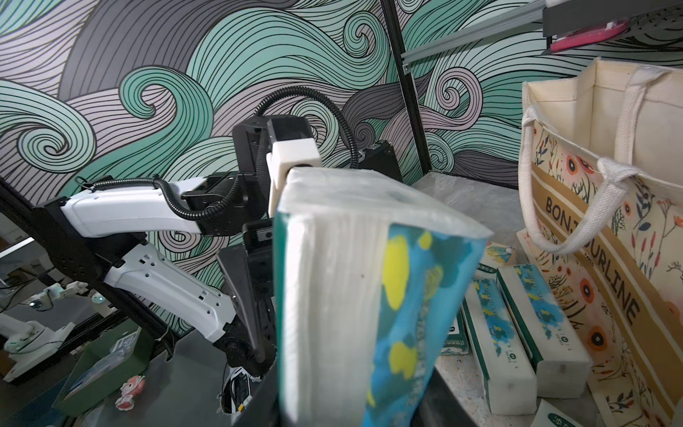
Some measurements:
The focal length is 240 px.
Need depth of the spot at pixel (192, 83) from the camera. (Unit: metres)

0.571 metres.

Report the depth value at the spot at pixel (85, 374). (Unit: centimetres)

64.9 centimetres.

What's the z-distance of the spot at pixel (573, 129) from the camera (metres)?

0.356 metres.

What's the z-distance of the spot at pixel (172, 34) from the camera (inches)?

20.9 inches.

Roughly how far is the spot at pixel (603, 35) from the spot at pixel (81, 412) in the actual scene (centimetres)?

126.6 centimetres.

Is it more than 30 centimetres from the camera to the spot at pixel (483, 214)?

Yes.

